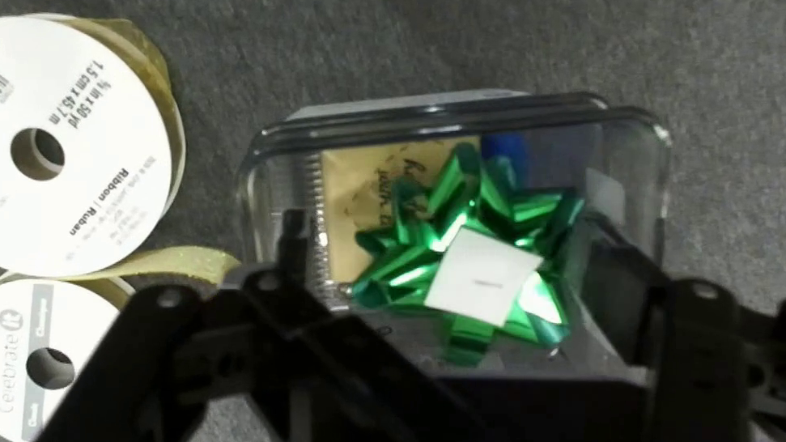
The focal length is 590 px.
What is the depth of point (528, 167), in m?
0.173
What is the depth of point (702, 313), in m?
0.110
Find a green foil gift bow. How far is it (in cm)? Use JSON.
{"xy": [524, 225], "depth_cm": 16.0}
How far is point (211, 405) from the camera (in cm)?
27.4
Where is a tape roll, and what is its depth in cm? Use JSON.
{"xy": [27, 82], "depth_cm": 20.9}
